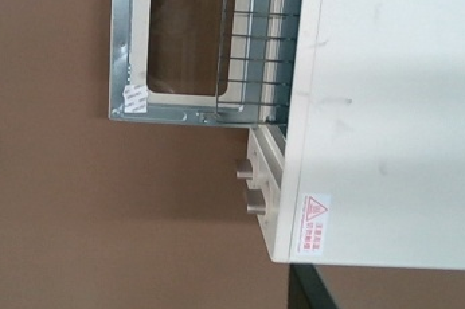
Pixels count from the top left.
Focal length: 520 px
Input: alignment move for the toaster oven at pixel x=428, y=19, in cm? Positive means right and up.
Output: (19.0, 7.2)
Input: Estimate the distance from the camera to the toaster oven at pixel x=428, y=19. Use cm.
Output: 37.4
